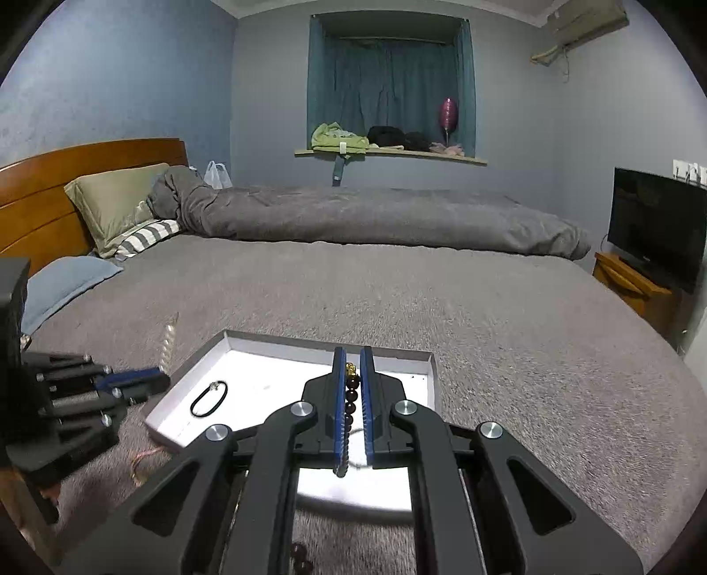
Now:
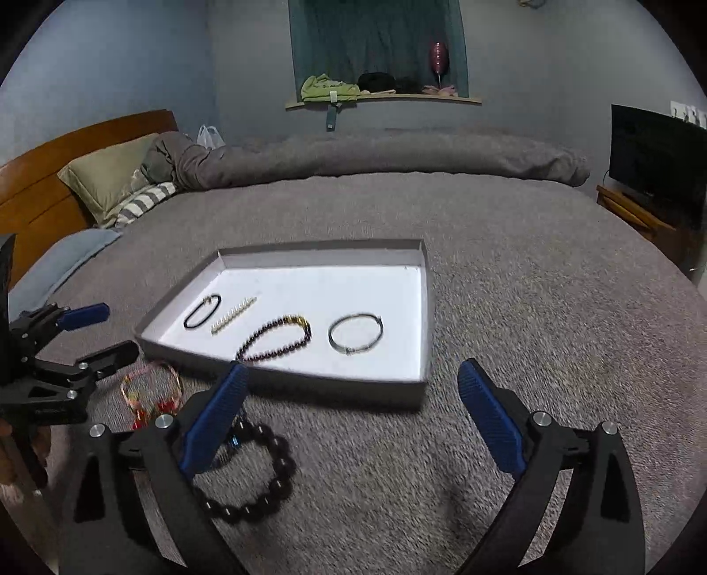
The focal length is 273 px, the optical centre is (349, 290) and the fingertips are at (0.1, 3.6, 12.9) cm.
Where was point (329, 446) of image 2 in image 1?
[342, 552]
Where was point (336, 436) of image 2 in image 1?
[348, 544]
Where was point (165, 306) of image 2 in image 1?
[171, 387]
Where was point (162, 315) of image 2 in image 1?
[169, 395]
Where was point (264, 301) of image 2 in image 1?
[272, 397]
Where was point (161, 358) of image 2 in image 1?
[168, 446]
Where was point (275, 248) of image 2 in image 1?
[285, 341]
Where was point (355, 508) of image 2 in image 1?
out of view
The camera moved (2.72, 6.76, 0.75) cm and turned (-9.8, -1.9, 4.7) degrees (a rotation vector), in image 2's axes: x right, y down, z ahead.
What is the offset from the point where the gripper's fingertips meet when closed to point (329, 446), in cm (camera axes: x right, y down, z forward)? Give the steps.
Same point in image 1: (342, 552)
Lens distortion: too large to triangulate
Depth by eye ~ 15.3 cm
Right of the camera ~ -1.3 cm
Down from the camera ~ 9.9 cm
Offset = (right, down, depth) - fingertips = (-1.3, 9.9, 15.3) - (0.1, 3.6, 12.9) = (-1.4, 6.3, 2.4) cm
If I closed now, would that point be between the fingertips? no
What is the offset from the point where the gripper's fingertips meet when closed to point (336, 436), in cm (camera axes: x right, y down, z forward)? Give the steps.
Same point in image 1: (348, 544)
Lens distortion: too large to triangulate
Depth by eye ~ 15.8 cm
Right of the camera ~ -0.9 cm
Down from the camera ~ 9.4 cm
Offset = (right, down, depth) - fingertips = (-0.9, 9.4, 15.8) - (0.1, 3.6, 12.9) = (-1.0, 5.8, 2.9) cm
If I closed now, would that point be between the fingertips? no
